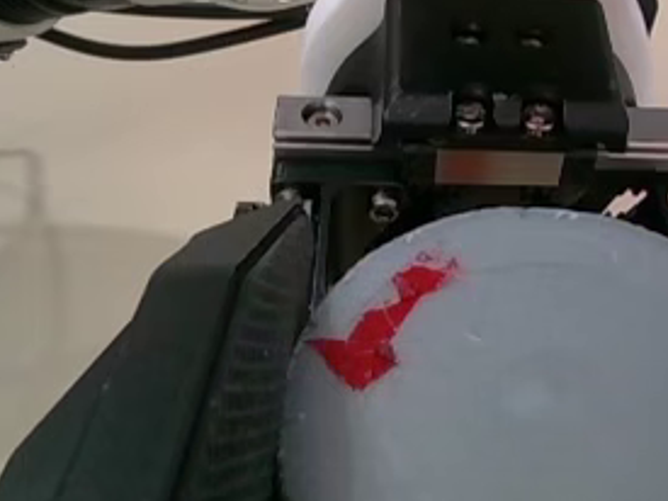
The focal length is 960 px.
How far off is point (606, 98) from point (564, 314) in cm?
5.8

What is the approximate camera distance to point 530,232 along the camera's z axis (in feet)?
0.313

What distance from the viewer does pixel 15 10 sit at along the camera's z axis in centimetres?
26.7

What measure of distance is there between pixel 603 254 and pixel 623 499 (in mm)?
26

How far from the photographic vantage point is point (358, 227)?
14.9 centimetres

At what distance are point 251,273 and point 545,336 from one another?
27 millimetres

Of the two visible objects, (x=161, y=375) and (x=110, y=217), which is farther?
(x=110, y=217)

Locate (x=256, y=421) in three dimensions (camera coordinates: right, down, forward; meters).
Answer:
(-0.006, 0.013, 0.078)

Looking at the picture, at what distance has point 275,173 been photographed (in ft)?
0.491

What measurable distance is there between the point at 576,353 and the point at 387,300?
18 mm

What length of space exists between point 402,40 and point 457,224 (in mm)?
53

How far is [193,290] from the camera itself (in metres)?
0.078

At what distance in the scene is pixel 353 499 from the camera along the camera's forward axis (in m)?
0.078

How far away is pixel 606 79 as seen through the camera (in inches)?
5.40

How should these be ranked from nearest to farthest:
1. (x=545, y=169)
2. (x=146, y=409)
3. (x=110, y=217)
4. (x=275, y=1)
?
(x=146, y=409), (x=545, y=169), (x=275, y=1), (x=110, y=217)

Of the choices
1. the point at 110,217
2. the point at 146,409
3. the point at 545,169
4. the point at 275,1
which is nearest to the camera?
the point at 146,409

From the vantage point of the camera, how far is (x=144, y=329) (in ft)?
0.245

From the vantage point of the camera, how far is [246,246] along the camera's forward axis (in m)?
0.084

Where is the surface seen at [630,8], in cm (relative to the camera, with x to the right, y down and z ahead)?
(4.8, -4.0, 15.0)

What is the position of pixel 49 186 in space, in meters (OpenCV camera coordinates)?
(-0.106, -0.025, 0.377)

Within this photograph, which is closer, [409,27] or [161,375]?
[161,375]

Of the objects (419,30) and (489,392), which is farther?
(419,30)

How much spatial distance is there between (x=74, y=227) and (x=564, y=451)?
0.306 meters
